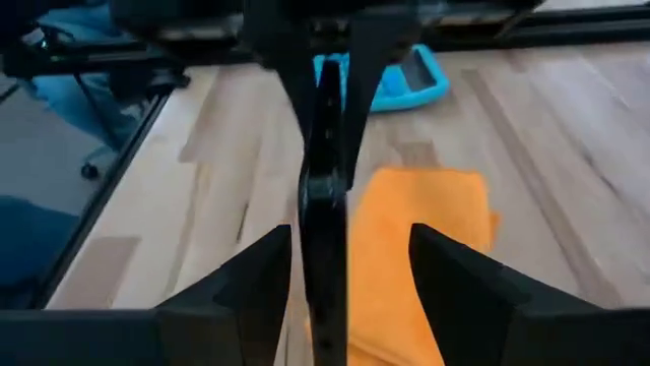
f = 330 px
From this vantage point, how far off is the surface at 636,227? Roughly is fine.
258 mm

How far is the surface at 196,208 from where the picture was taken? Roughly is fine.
299 mm

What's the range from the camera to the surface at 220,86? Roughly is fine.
440 mm

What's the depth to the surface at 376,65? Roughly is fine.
146 mm

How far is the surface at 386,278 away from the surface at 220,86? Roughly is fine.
345 mm

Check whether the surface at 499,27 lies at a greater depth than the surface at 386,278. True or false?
false

